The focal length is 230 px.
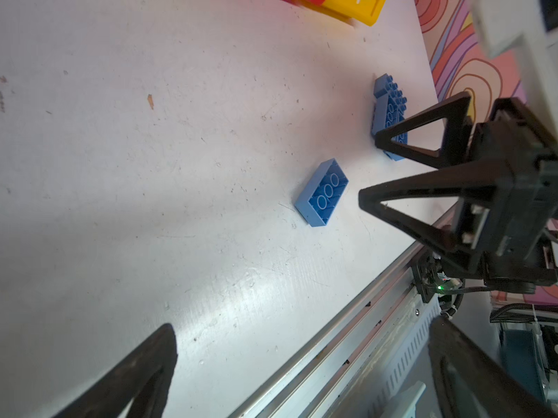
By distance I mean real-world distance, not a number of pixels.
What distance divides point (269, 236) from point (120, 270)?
0.360 ft

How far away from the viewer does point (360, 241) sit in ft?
0.967

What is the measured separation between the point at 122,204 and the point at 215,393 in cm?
13.5

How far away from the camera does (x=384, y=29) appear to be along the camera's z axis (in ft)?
1.382

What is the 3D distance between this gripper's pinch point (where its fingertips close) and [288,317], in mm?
127

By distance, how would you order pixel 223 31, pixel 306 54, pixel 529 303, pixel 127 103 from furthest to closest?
pixel 529 303 → pixel 306 54 → pixel 223 31 → pixel 127 103

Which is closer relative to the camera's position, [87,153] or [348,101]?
[87,153]

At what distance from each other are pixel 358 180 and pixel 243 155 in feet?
0.559

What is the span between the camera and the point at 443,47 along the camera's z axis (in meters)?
0.582

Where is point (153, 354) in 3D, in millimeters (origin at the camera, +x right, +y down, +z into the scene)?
(-39, 42, 76)

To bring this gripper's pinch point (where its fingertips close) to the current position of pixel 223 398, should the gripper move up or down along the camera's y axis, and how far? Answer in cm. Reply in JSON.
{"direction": "down", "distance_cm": 7.8}

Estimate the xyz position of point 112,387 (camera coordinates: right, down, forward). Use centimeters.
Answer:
(-4.3, 4.3, 6.4)

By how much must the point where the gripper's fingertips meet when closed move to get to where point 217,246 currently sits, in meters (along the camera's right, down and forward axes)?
(-0.051, -0.022, 0.087)

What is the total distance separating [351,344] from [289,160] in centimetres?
20.1

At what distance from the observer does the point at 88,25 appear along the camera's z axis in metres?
0.150

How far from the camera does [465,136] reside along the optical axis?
7.74 inches

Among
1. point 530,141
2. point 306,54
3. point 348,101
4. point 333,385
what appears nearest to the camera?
point 530,141

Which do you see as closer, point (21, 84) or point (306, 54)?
point (21, 84)

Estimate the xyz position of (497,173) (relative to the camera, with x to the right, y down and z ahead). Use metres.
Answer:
(0.111, -0.017, 0.113)

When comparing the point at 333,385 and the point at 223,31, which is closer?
the point at 223,31

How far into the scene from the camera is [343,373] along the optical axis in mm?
248

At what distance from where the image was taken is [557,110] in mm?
122

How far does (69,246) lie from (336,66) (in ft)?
1.071

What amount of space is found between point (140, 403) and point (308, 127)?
0.247 metres

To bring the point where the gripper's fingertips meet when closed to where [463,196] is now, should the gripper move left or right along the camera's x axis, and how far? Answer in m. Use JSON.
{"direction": "right", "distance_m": 0.098}

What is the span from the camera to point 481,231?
12.8 cm

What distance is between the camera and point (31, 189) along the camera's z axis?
0.419 ft
